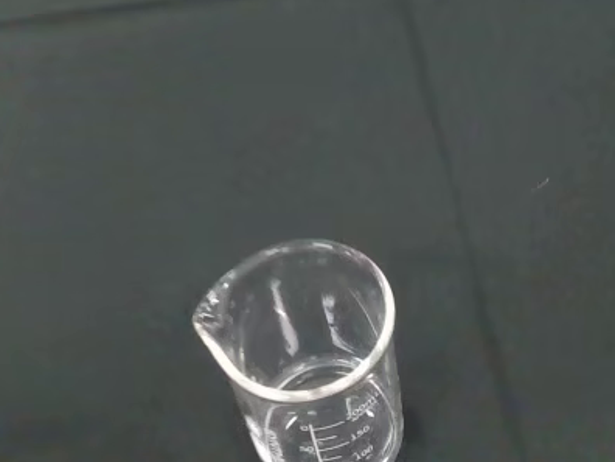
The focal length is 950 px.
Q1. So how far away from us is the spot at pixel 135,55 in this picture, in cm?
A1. 58.7 cm

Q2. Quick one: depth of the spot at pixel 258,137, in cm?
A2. 53.2 cm

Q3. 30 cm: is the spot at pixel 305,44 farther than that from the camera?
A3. yes

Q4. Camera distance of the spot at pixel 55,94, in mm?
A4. 574 mm

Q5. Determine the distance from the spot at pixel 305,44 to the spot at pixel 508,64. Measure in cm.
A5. 12.3 cm

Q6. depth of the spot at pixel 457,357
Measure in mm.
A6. 431 mm

